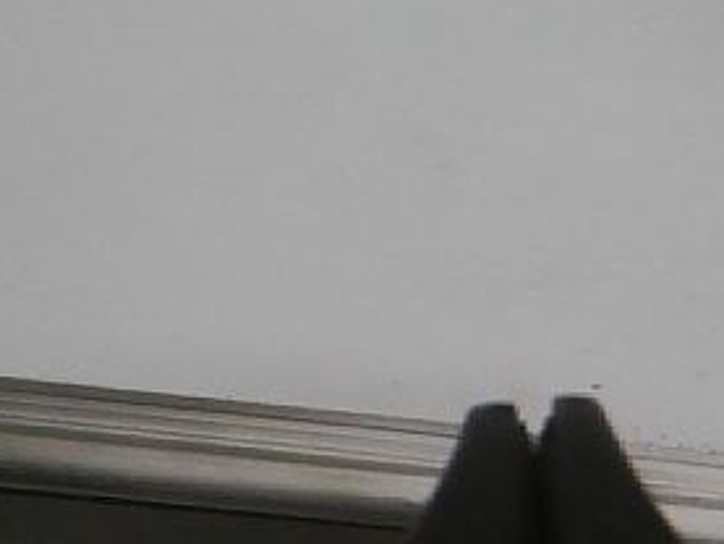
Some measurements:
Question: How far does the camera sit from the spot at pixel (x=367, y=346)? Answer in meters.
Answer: 0.280 m

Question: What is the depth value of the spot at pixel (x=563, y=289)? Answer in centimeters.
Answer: 27.8 cm

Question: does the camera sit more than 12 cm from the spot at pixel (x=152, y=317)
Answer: Yes

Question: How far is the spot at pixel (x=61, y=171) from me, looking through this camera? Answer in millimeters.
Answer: 293 mm

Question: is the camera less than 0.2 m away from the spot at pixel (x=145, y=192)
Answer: No

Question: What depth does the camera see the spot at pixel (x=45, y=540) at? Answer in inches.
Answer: 12.8 in

